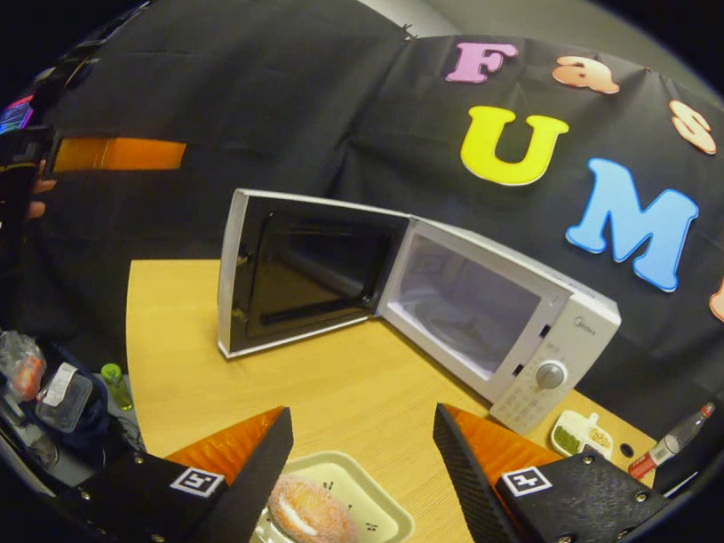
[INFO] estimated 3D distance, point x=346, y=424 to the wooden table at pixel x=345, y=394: 2.2 inches.
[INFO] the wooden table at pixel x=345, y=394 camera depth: 13.4 inches.
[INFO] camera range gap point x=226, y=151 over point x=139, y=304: 26.5 inches.
